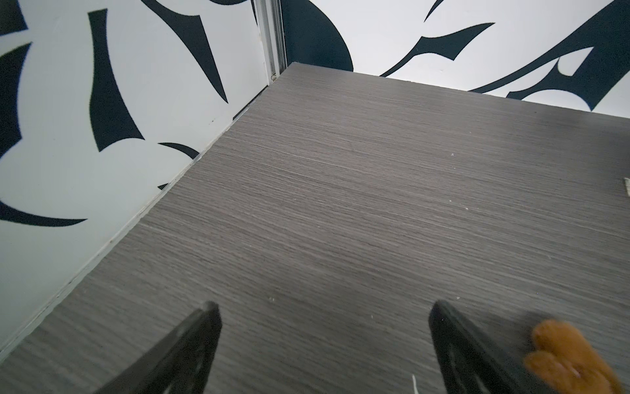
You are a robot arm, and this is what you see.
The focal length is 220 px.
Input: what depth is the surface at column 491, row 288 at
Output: Looks like 0.165 m.
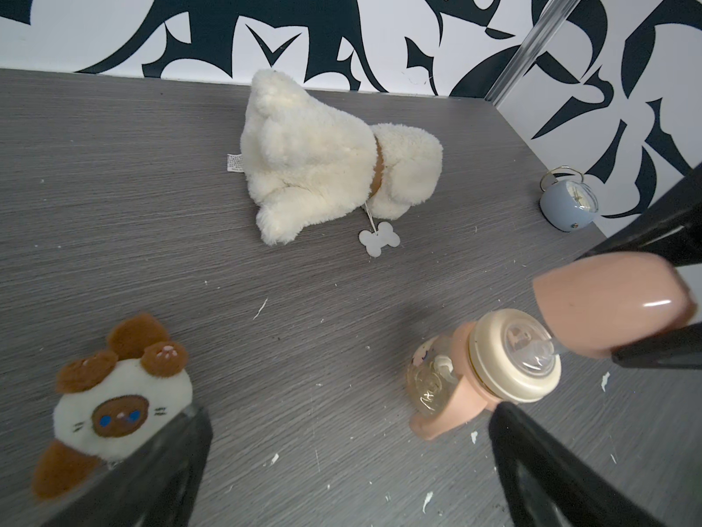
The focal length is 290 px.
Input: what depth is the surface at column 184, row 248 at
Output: Looks like 0.285 m.
